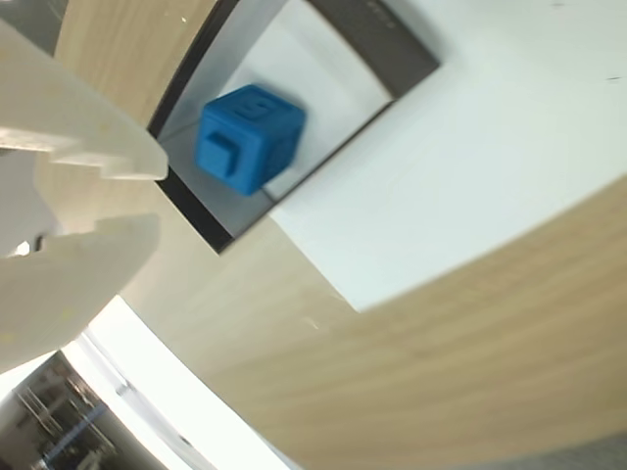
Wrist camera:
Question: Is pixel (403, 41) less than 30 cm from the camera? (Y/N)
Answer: Y

